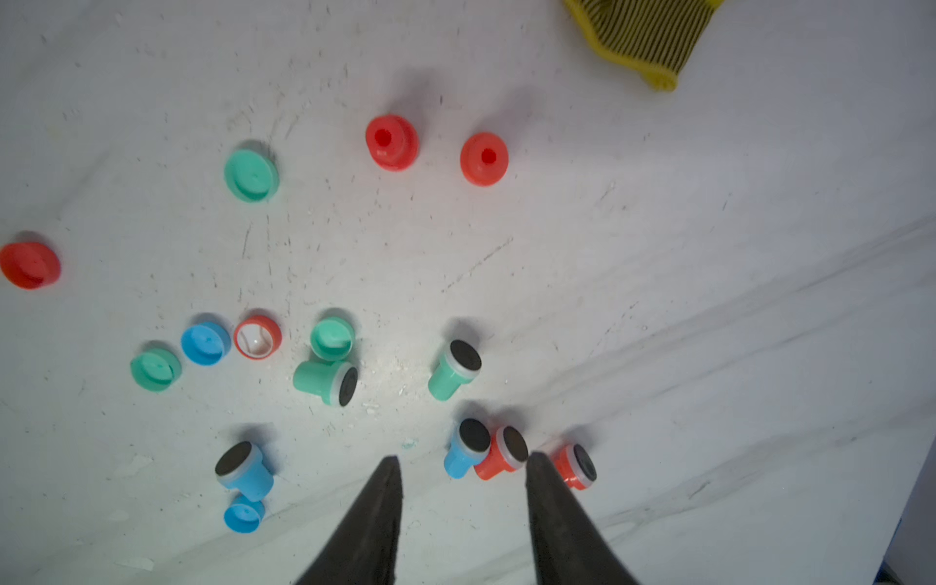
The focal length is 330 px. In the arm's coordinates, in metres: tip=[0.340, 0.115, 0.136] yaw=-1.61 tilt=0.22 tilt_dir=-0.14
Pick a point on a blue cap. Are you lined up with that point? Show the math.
Blue cap: pixel (206, 340)
Going straight down, the gripper lands at: (460, 319)
Gap right in the image ≈ -0.166 m
Gap up in the image ≈ -0.013 m
Image right, in the arm's axes = (cos(yaw), sin(yaw)) = (cos(-1.61), sin(-1.61)) = (-0.039, -0.999)
Image up, in the arm's axes = (-sin(yaw), cos(yaw)) = (0.999, -0.039)
Move = gap right × image right + gap up × image up = -0.166 × (-0.039, -0.999) + (-0.013) × (0.999, -0.039) = (-0.007, 0.166) m
Target = tip + move = (0.340, 0.115) + (-0.007, 0.166) = (0.333, 0.281) m
Length of the move = √((-0.007)² + 0.166²) = 0.166 m
Lined up (within 0.02 m)? 0.166 ≥ 0.02, so no
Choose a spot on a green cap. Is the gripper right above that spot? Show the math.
Green cap: pixel (154, 366)
Going straight down, the gripper lands at: (460, 319)
Gap right in the image ≈ -0.203 m
Gap up in the image ≈ -0.031 m
Image right, in the arm's axes = (cos(yaw), sin(yaw)) = (cos(-1.61), sin(-1.61)) = (-0.039, -0.999)
Image up, in the arm's axes = (-sin(yaw), cos(yaw)) = (0.999, -0.039)
Move = gap right × image right + gap up × image up = -0.203 × (-0.039, -0.999) + (-0.031) × (0.999, -0.039) = (-0.023, 0.204) m
Target = tip + move = (0.340, 0.115) + (-0.023, 0.204) = (0.317, 0.319) m
Length of the move = √((-0.023)² + 0.204²) = 0.205 m
Lined up (within 0.02 m)? 0.205 ≥ 0.02, so no
